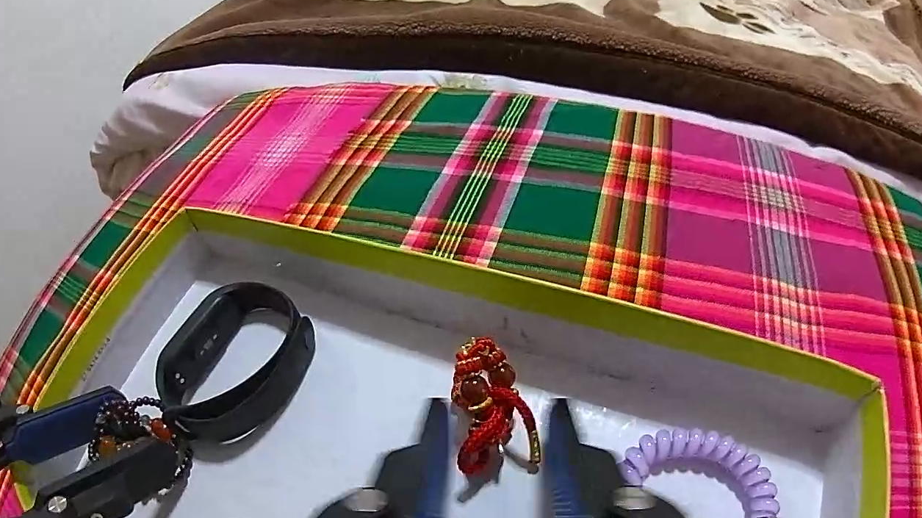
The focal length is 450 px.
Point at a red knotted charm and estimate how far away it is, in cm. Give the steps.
Location: (483, 375)
Opposite edges: (482, 337), (497, 447)
Size in the image = sqrt((497 - 482)^2 + (447 - 337)^2) = 111 px
Physical size ≈ 3.1 cm
Depth = focal length * physical size / size in the image = 450 * 3.1 / 111 = 12.6 cm
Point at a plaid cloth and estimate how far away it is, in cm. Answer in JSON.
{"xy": [691, 219], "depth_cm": 18.2}
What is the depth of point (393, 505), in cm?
7.8
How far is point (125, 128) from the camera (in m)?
0.454
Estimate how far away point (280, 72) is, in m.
0.418
